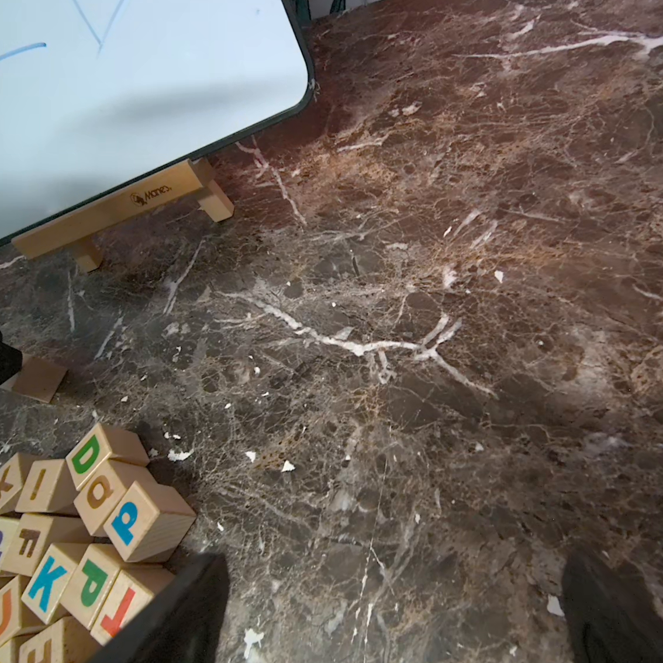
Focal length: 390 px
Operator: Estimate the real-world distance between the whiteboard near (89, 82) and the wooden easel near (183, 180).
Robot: Around 8.3 cm.
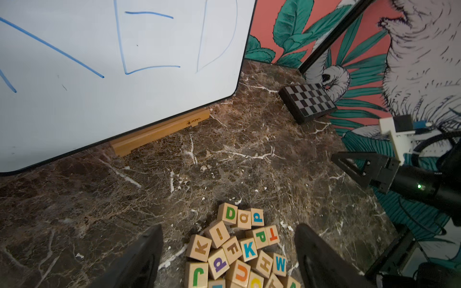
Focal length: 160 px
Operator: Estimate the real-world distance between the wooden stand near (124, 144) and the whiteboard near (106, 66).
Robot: Around 10.7 cm.
